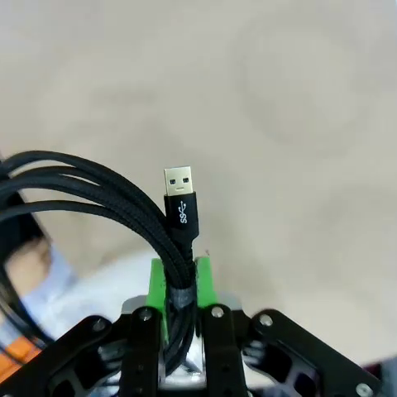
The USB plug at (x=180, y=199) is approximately 0.014 meters in width.
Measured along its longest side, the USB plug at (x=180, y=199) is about 0.044 meters.
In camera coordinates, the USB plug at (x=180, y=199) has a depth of 0.133 meters.
